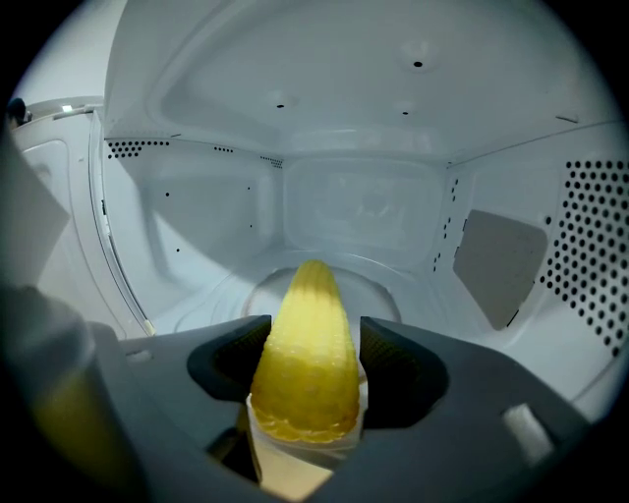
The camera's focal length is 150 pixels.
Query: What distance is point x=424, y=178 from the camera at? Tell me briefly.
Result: The depth of point x=424, y=178 is 17.6 cm.
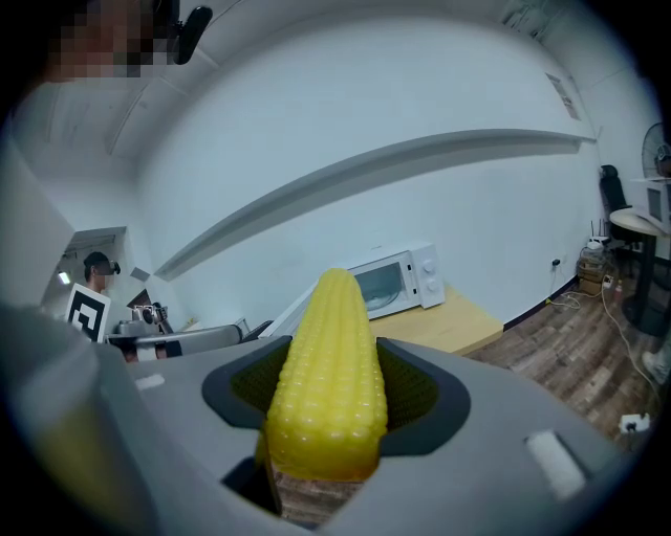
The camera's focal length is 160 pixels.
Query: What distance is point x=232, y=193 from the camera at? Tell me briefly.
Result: The depth of point x=232, y=193 is 87.4 cm.
